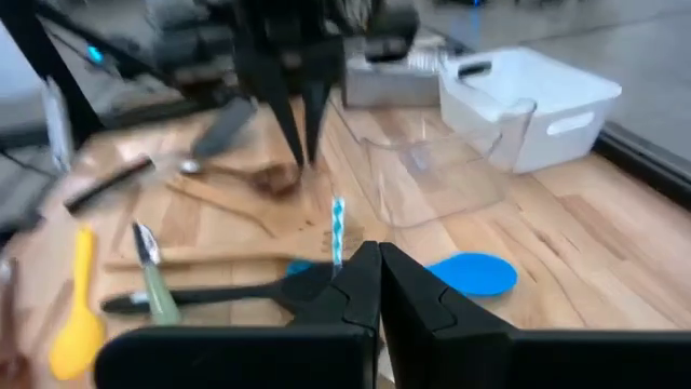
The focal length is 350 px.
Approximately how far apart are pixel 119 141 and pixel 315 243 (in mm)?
489

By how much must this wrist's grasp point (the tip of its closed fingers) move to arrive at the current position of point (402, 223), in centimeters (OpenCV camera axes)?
(4.9, 1.0, 26.8)

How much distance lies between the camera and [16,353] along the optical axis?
0.296 meters

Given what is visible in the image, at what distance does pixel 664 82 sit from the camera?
242.3 centimetres

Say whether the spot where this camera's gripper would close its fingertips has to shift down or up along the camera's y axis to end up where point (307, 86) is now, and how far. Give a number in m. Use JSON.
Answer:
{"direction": "up", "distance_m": 0.096}

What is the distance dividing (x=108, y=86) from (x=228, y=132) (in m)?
0.430

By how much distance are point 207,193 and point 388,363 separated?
0.313 m

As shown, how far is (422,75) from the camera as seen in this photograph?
552 mm

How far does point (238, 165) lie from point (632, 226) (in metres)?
0.471

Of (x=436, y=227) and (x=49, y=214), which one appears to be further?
(x=49, y=214)

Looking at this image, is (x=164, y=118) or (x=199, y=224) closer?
(x=199, y=224)

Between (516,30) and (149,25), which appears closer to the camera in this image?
(149,25)

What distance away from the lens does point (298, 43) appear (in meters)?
0.243

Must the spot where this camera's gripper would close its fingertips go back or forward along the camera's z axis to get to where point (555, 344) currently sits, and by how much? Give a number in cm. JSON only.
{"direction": "back", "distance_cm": 7.5}

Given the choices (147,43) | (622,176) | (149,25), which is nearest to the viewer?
(622,176)

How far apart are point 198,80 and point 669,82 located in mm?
3254

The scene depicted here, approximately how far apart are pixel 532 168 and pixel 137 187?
0.524 meters

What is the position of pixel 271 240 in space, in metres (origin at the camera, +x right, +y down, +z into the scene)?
(-0.077, 0.045, 0.361)

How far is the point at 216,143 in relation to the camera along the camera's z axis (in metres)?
0.536

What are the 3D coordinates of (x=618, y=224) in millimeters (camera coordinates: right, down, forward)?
(265, 27, 341)

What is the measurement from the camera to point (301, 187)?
1.473 ft

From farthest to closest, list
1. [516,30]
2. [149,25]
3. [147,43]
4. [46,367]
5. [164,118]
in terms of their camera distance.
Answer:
[516,30]
[149,25]
[147,43]
[164,118]
[46,367]

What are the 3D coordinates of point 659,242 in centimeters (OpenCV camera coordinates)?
(28.5, 4.2, 31.8)

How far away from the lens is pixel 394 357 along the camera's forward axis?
3.26 inches

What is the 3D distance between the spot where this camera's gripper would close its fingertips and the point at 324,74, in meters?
0.175

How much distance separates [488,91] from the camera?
21.24 inches

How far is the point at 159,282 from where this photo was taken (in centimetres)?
31.6
